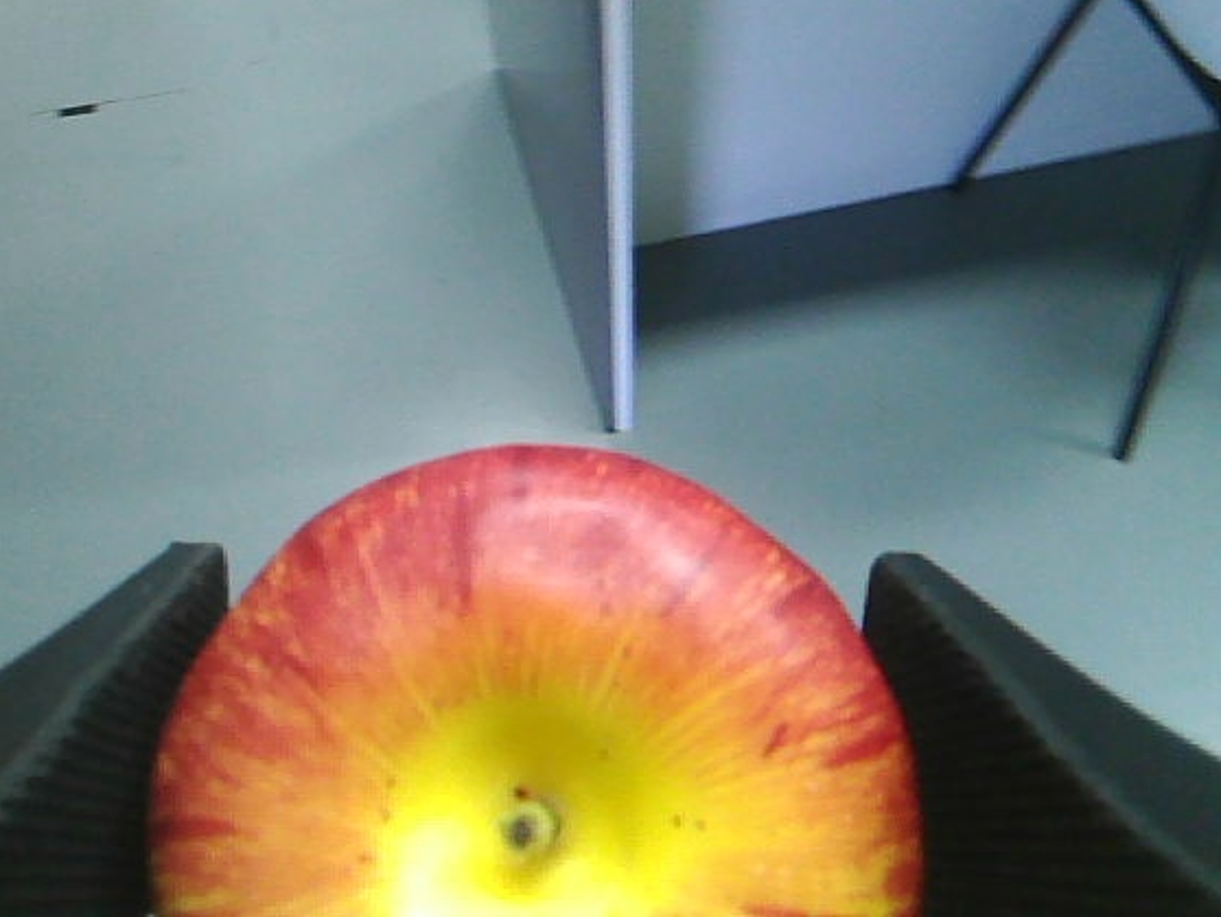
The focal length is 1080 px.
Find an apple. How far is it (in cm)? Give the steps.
Position in the image: (528, 681)
Endpoints: (184, 681), (882, 681)
Size in pixels = 882 - 184 = 698 px
Physical size ≈ 6.5 cm
Distance from the camera = focal length × physical size / size in pixels = 1080 × 6.5 / 698 = 10.1 cm
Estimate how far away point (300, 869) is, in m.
0.089
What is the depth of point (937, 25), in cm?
139.9
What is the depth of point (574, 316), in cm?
151.6
